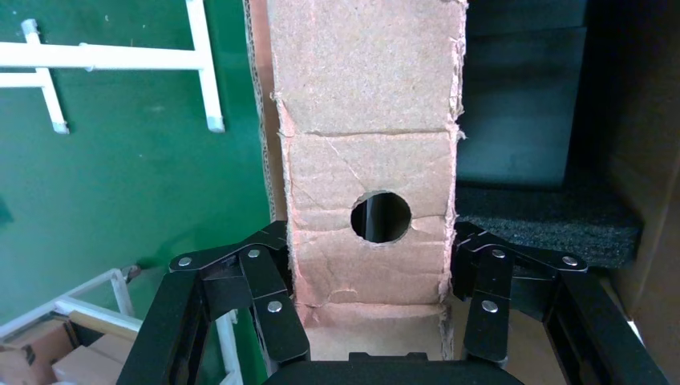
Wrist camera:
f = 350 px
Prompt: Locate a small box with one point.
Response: 365,152

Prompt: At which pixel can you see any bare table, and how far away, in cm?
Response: The camera can't see the bare table from here.

